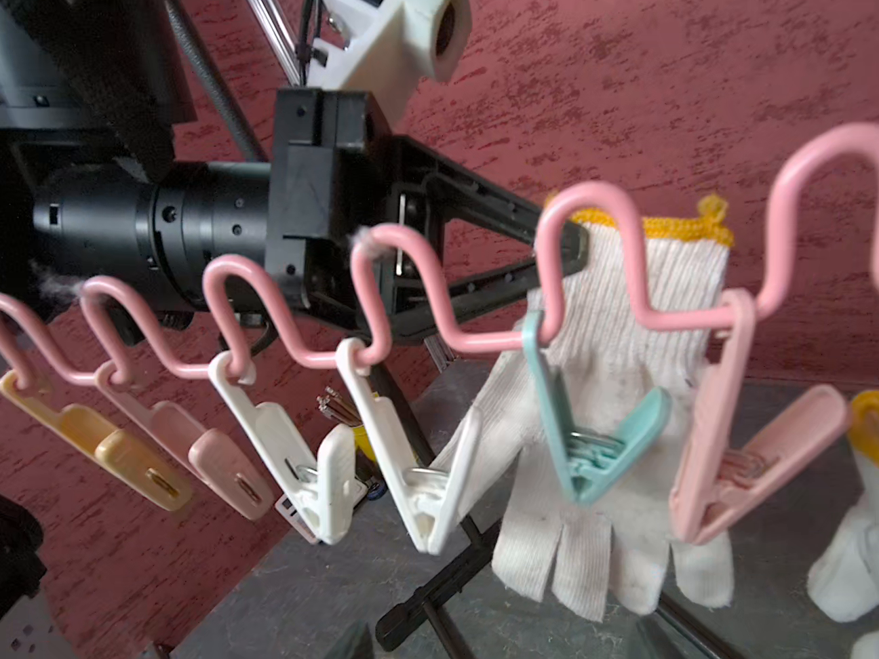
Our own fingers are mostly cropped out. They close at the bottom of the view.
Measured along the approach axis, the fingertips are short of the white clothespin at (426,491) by 7.9 cm.
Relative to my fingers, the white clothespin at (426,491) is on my left.
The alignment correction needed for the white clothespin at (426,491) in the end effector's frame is 2.9 cm to the left and 2.4 cm down.
